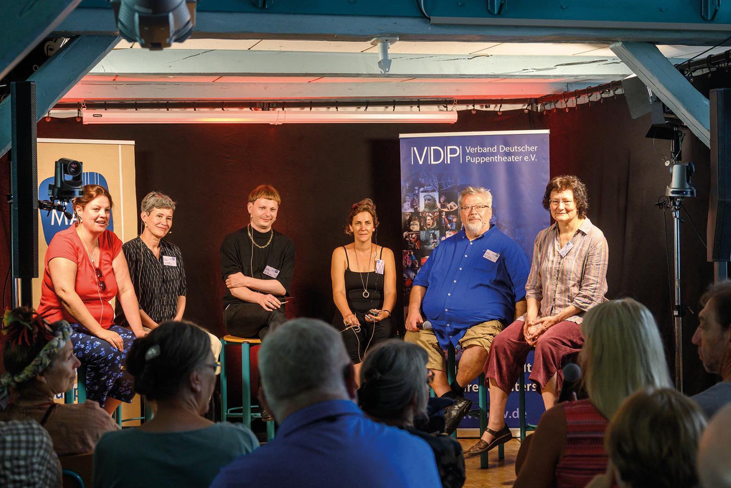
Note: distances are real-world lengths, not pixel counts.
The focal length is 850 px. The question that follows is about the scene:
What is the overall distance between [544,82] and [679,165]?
240cm

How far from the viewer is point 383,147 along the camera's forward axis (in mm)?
6974

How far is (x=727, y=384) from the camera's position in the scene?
7.77 feet

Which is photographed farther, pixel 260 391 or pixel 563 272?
pixel 563 272

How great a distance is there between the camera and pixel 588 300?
4824mm

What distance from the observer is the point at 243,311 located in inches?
224

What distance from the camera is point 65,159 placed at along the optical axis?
366 cm

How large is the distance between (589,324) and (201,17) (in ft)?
8.83

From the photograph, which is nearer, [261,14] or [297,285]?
[261,14]

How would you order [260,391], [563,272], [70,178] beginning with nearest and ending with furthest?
1. [260,391]
2. [70,178]
3. [563,272]

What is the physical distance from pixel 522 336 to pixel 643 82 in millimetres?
1627

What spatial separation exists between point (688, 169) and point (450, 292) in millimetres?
1707

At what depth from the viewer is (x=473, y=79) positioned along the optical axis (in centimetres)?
629

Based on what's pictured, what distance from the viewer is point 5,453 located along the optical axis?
1847 mm

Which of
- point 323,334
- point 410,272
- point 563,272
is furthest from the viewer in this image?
point 410,272

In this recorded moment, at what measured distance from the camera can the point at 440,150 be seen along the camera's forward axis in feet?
19.7

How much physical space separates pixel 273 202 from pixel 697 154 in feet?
9.38

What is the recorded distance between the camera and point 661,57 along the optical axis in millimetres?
4606

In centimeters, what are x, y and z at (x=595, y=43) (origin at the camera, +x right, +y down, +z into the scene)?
(125, -109, 459)

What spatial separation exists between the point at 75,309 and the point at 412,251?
243 cm

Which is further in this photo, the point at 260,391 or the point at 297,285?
the point at 297,285

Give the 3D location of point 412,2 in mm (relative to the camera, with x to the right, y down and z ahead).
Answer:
(240, -1221, 4290)

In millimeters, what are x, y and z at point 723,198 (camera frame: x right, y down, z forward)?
(1574, -200, 3698)
